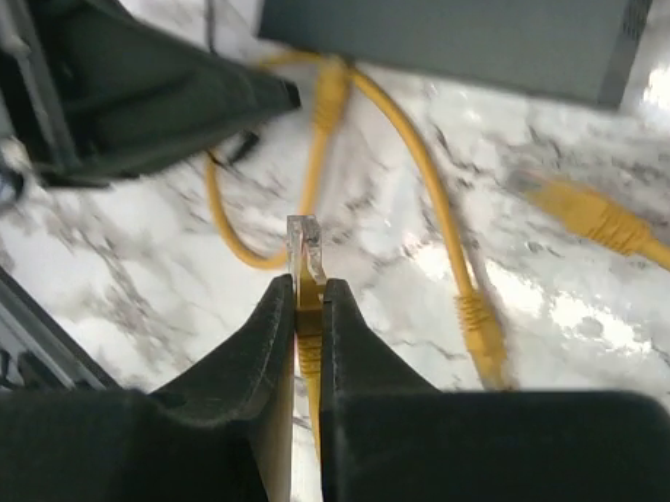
<question>For this image, determine the depth of the point at (168, 226).
1) 0.365 meters 2) 0.765 meters</question>
<answer>1</answer>
<question>Figure out whether the point at (602, 227) or the point at (123, 284) is nearer the camera.
1) the point at (123, 284) 2) the point at (602, 227)</question>
<answer>2</answer>
<question>I need the actual distance from the point at (204, 133) to the point at (123, 284), not the on-screen one.
1) 0.451 meters 2) 0.231 meters 3) 0.882 meters</question>
<answer>2</answer>
<question>Which lies at the greater depth: the point at (204, 133) or the point at (213, 387)?
1) the point at (213, 387) 2) the point at (204, 133)</question>
<answer>2</answer>
<question>is the point at (475, 157) more distant from the lens than the point at (182, 432)
1) No 2) Yes</question>
<answer>2</answer>
